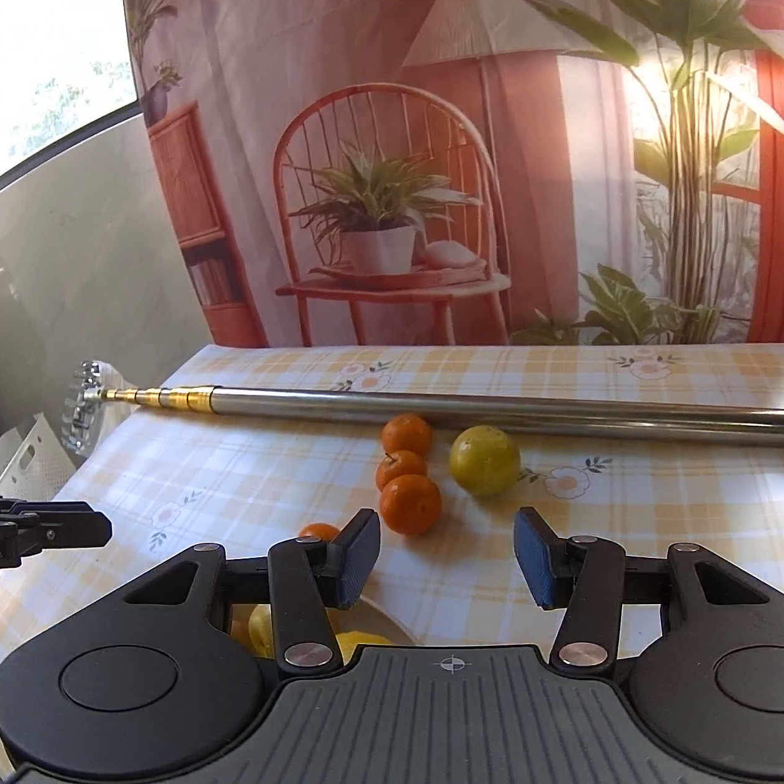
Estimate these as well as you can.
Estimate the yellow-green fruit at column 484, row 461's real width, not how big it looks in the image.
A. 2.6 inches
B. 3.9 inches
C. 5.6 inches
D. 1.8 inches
D
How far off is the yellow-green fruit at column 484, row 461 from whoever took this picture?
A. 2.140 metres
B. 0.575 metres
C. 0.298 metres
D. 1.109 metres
C
